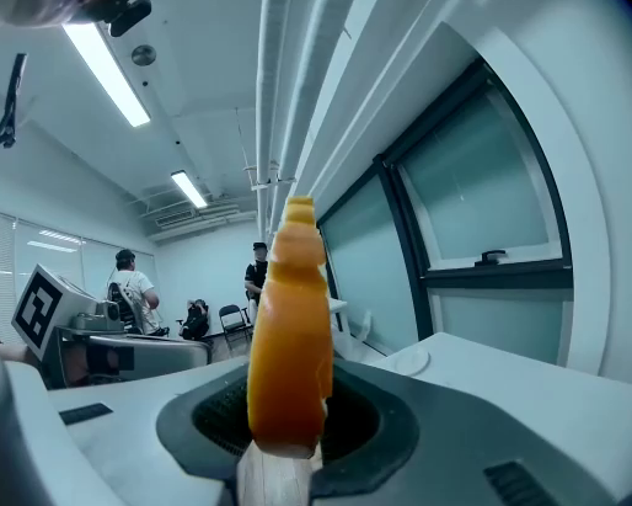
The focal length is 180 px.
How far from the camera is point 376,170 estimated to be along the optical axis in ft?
4.468

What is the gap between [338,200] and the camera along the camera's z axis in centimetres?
200.7

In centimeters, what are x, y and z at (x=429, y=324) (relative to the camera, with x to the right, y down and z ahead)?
(78.4, 46.5, 113.3)

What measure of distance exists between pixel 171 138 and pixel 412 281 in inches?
124.46

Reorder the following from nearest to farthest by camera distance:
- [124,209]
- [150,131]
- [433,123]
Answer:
[433,123] < [150,131] < [124,209]

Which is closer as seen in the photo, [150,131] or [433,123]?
[433,123]

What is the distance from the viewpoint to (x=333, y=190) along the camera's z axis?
5.553 ft

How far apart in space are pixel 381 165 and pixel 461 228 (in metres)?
0.641

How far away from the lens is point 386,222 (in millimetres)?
1447

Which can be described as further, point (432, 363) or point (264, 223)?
point (264, 223)

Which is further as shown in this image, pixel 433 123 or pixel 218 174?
pixel 218 174

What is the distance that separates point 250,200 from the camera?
159.32 inches

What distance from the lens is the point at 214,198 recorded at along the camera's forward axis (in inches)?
140.49

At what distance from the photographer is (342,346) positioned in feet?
6.975

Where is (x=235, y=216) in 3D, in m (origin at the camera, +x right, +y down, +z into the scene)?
(-1.772, -0.850, 3.877)

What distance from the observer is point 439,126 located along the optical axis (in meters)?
0.784

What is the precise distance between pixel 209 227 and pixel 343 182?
3.639 metres

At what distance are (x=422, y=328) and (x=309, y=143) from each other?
1.552 m

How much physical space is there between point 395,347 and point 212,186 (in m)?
3.936

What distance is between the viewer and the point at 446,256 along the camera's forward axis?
1002mm

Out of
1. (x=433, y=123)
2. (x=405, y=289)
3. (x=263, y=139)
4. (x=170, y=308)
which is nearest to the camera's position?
(x=433, y=123)

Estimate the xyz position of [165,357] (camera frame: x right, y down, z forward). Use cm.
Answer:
(-11.8, 8.2, 10.5)

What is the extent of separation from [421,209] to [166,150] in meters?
3.152
